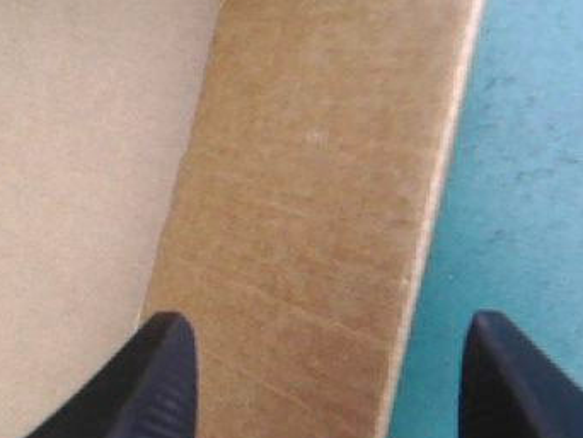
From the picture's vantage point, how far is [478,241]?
0.263 metres

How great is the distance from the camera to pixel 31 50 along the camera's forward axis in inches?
11.27

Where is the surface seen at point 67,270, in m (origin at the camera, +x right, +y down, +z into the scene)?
(-0.074, 0.017, 0.283)

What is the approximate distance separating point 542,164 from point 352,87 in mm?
105

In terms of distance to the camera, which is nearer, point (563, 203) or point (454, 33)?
point (454, 33)

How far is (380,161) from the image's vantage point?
0.550 feet

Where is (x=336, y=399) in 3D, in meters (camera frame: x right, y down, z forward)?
(0.009, 0.035, 0.168)

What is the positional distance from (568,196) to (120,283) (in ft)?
0.479

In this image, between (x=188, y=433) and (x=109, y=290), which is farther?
(x=109, y=290)

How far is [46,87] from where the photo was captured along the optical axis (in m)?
0.285

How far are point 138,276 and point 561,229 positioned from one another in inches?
5.34

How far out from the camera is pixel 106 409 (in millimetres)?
93

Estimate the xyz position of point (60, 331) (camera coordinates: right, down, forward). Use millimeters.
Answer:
(-76, 36, 283)

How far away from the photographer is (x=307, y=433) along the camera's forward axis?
174mm

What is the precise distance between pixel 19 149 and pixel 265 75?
114 mm

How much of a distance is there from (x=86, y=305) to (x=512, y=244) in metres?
0.139

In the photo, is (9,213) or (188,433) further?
(9,213)

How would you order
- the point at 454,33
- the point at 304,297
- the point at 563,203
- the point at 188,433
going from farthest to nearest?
the point at 563,203
the point at 304,297
the point at 454,33
the point at 188,433

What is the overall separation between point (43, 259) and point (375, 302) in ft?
0.513

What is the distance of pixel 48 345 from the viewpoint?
28.4 cm

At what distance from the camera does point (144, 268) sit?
0.916ft

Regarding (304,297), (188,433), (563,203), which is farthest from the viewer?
(563,203)

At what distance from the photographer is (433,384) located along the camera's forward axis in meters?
0.266
